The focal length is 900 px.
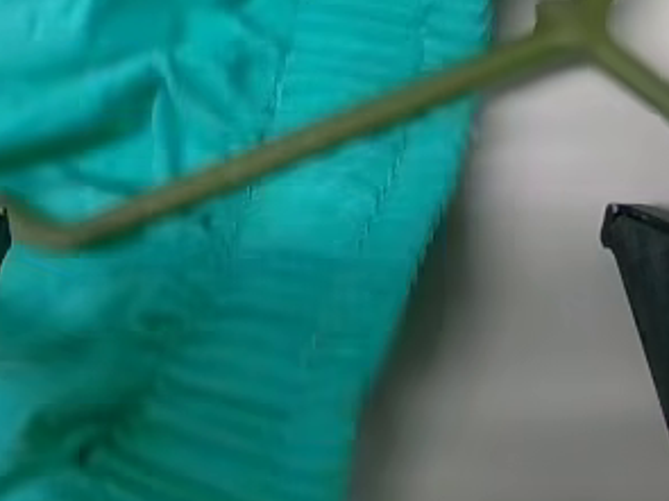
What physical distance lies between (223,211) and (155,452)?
2.8 centimetres

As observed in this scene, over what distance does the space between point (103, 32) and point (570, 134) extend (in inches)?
2.32

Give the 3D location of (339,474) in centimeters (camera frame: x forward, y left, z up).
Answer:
(9.3, 0.0, -2.2)

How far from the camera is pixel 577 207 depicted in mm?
108

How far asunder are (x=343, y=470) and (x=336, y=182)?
0.030 meters

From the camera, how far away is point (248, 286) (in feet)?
0.327

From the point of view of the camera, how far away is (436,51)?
10.2 cm

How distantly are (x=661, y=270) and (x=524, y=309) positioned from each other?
1.9 cm

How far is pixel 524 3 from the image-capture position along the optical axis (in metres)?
0.111

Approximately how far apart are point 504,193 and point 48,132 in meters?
0.057

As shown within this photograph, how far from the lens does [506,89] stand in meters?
0.111

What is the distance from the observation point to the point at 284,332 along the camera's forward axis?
0.098 metres

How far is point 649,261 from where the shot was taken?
0.095 m

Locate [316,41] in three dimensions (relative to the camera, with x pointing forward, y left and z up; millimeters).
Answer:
(102, 2, 24)

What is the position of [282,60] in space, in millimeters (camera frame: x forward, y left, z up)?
(104, 6, 22)

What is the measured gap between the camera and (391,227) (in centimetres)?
9.8

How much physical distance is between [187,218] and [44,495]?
0.035 metres

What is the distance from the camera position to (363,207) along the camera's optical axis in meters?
0.100
